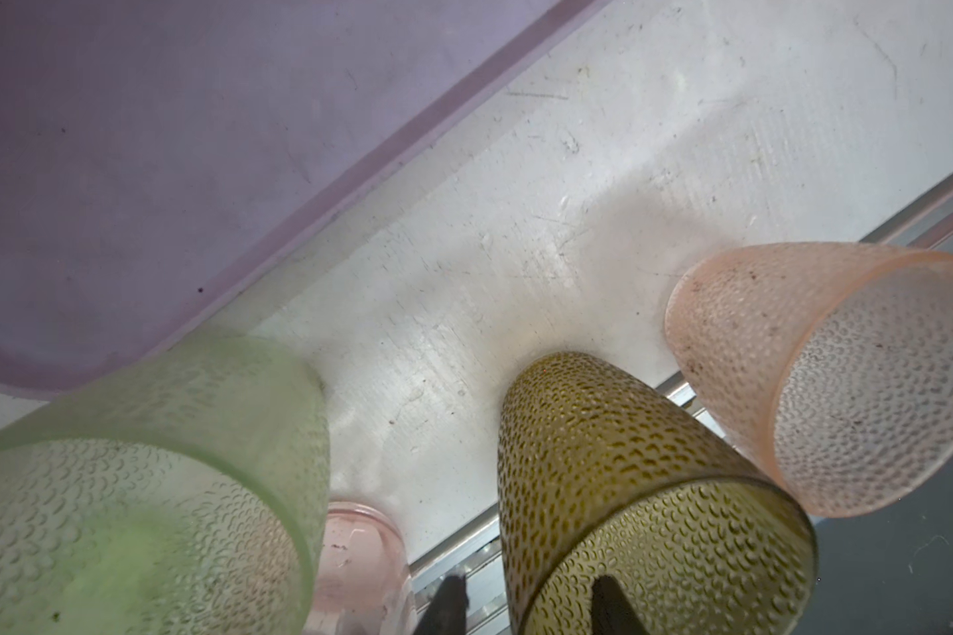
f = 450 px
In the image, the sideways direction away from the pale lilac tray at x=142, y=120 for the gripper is right.
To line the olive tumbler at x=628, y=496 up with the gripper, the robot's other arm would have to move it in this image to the left.
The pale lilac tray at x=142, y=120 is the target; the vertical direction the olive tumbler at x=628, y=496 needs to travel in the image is up.
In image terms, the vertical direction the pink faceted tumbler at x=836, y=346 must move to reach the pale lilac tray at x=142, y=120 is up.
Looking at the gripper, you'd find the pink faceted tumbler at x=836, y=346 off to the right in this shot.
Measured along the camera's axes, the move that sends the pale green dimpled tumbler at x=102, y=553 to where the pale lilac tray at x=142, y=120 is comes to 0.3 inches right, 4.4 inches up and 0.1 inches forward.
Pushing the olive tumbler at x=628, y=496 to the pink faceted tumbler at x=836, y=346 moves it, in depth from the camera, farther
